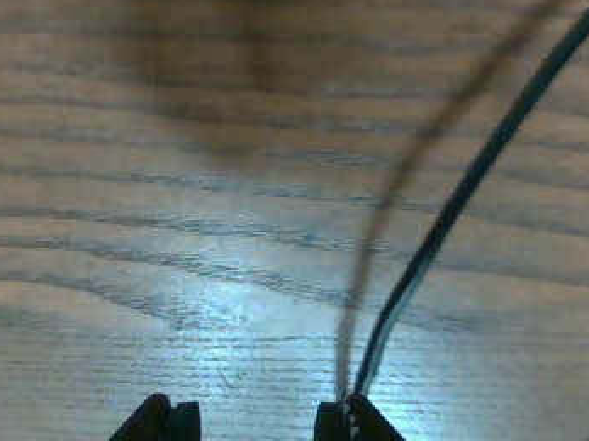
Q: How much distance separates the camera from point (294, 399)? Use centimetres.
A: ~17.6 cm
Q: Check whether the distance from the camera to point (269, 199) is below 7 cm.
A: no
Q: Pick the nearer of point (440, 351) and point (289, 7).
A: point (289, 7)
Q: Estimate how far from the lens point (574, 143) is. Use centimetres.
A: ~15.6 cm
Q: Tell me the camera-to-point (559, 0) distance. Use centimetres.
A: ~14.6 cm
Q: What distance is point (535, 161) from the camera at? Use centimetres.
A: ~15.7 cm
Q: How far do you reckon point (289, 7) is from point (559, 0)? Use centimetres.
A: ~6.9 cm
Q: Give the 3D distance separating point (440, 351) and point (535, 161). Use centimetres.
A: ~6.3 cm
